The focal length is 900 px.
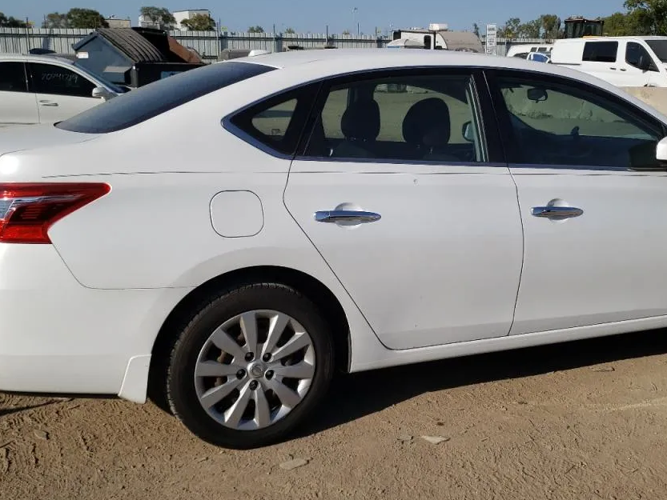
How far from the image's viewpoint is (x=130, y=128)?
12.6 feet

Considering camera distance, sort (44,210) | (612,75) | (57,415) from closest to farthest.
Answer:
(44,210) → (57,415) → (612,75)

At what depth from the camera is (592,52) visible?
25.7m

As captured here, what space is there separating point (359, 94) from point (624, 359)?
2.28 metres

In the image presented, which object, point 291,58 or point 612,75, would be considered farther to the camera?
point 612,75

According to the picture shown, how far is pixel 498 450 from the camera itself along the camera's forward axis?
3.97 meters

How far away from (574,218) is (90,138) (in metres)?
2.29

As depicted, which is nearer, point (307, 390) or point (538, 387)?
point (307, 390)

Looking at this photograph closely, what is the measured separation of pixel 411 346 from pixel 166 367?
1137mm

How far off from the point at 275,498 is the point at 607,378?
2144 millimetres

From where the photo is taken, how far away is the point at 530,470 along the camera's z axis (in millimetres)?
3768

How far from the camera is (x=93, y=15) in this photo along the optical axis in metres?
60.1

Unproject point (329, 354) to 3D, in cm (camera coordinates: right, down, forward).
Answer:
(-2, 47, 402)

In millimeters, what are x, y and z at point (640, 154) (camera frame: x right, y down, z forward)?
(1615, -501, 4628)

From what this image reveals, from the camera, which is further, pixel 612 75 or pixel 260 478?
pixel 612 75

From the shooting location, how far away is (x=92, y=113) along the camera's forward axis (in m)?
4.50

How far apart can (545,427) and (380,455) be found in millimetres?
838

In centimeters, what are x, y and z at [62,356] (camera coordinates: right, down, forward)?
(-107, 42, 363)

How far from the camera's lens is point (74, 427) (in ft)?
13.9

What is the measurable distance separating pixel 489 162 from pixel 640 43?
74.5ft

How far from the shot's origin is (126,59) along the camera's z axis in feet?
61.0

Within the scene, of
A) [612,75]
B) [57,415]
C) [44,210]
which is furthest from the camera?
[612,75]

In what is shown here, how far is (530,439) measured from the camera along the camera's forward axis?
4069 mm
